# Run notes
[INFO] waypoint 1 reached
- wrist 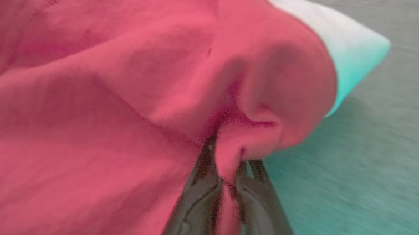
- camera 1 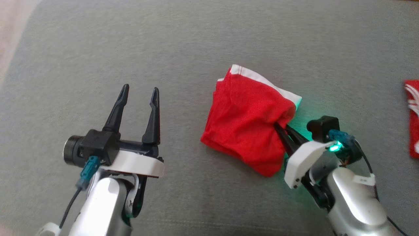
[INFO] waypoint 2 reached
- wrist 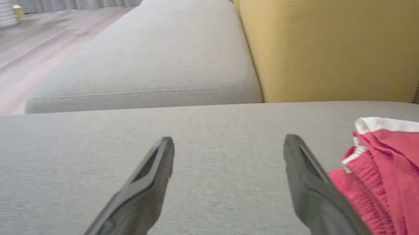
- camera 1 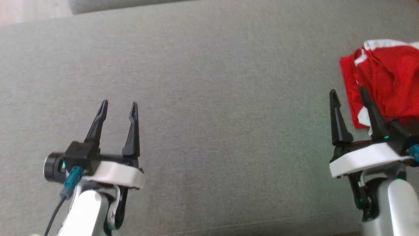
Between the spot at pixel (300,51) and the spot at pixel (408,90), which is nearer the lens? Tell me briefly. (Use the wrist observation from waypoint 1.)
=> Looks like the spot at pixel (300,51).
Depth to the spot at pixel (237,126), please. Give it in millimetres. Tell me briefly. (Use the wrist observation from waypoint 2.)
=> About 388 mm.
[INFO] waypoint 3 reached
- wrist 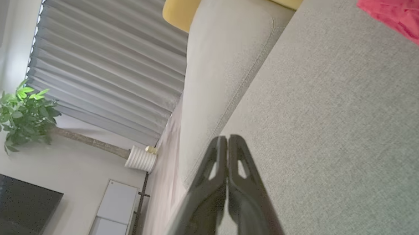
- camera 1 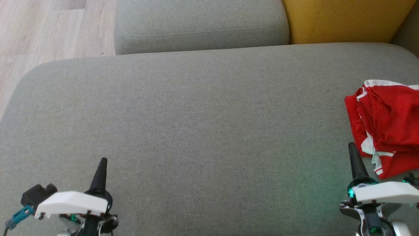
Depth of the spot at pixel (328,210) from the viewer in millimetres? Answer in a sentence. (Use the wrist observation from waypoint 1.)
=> I'd estimate 94 mm.
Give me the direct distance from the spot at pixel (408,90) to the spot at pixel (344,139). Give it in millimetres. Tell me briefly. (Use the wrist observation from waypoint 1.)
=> Roughly 35 mm.
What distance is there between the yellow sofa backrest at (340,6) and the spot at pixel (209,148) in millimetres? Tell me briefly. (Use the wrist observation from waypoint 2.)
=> Roughly 338 mm in a straight line.
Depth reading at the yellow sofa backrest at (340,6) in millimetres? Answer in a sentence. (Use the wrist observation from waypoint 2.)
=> The depth is 455 mm.
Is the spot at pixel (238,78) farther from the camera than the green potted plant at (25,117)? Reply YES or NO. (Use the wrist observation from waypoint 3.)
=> NO
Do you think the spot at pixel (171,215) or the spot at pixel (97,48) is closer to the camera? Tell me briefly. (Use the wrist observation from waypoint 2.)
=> Going with the spot at pixel (171,215).
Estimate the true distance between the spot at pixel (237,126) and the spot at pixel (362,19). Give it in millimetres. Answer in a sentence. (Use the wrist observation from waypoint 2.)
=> They're about 300 mm apart.
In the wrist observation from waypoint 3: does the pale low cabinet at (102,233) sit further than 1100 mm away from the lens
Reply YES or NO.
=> YES
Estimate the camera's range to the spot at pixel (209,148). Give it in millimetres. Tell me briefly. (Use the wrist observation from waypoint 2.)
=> Looks like 345 mm.
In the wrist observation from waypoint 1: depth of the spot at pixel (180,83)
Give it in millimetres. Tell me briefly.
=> Roughly 98 mm.
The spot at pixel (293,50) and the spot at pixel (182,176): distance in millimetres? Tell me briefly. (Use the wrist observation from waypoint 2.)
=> Best guess: 345 mm.
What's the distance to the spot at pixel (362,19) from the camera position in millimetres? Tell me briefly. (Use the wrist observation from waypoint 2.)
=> 461 mm or so.
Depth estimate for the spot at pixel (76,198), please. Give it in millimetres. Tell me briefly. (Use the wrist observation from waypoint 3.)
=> Estimated at 3148 mm.
